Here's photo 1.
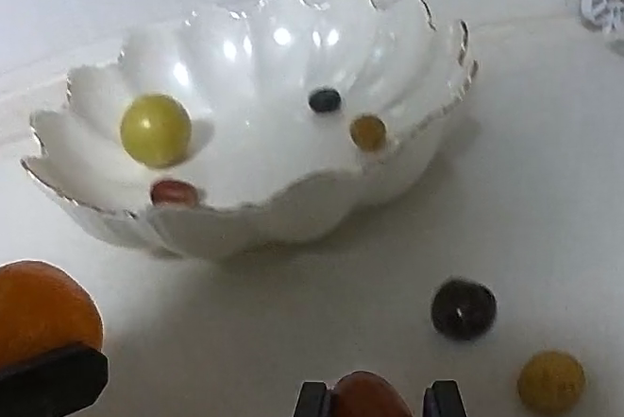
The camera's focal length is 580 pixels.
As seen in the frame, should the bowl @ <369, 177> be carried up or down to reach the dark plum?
down
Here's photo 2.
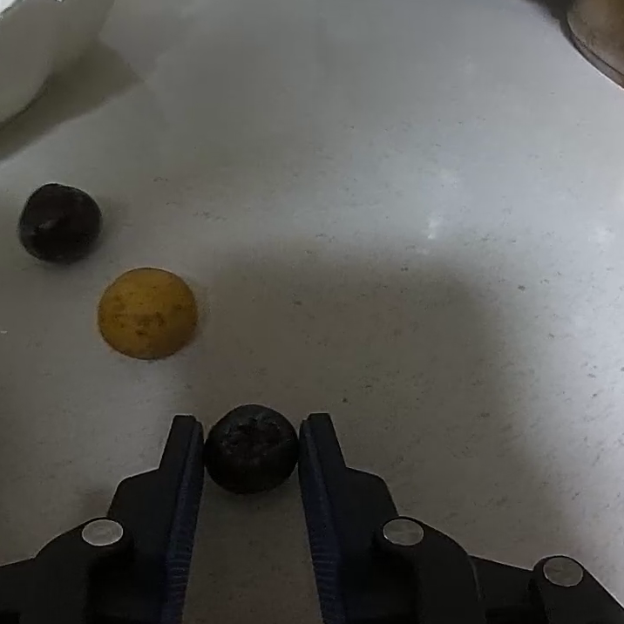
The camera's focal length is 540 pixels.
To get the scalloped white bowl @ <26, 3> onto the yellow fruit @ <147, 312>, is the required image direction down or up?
down
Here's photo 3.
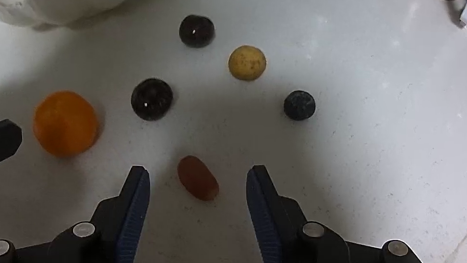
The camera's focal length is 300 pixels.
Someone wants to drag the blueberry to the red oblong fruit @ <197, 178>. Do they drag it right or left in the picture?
left
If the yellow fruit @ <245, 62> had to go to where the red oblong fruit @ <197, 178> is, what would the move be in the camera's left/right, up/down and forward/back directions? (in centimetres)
left: 3 cm; down: 7 cm; back: 4 cm
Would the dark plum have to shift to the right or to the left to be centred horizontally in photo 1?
left
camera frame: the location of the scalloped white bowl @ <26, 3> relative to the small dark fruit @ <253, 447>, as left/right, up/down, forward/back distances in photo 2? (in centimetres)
left: 8 cm; up: 14 cm; forward: 5 cm
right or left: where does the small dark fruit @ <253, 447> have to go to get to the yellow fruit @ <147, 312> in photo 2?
left
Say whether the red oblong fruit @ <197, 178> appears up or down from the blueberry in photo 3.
down
